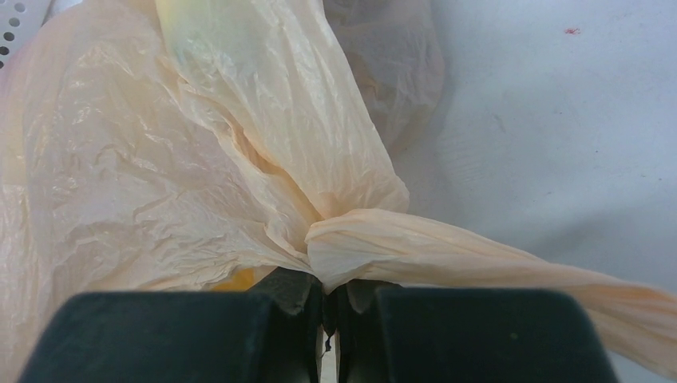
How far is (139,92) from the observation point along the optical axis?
0.707 ft

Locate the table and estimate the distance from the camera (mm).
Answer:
(559, 104), 182 mm

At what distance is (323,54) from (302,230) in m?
0.077

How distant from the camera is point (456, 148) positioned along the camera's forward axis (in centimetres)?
20.0

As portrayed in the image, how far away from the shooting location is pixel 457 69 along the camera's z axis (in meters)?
0.202

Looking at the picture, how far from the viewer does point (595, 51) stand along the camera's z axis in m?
0.177

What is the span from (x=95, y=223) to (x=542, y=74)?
0.279 meters

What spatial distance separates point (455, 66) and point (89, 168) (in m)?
0.237

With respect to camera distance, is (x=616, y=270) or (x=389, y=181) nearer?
(x=389, y=181)

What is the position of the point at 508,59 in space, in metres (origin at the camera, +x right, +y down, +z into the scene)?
(0.096, -0.074, 0.192)

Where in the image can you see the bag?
[199, 175]

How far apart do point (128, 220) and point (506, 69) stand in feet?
0.791

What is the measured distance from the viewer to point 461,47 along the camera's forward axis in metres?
0.202

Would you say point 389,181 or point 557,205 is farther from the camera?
point 557,205

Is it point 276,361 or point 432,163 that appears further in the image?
point 432,163

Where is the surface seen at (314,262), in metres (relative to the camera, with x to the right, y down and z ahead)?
(-0.006, 0.021, 0.099)

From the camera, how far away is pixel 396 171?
0.697ft

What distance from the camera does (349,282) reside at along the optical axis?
3.41 inches

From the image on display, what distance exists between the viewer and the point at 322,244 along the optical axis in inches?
4.55
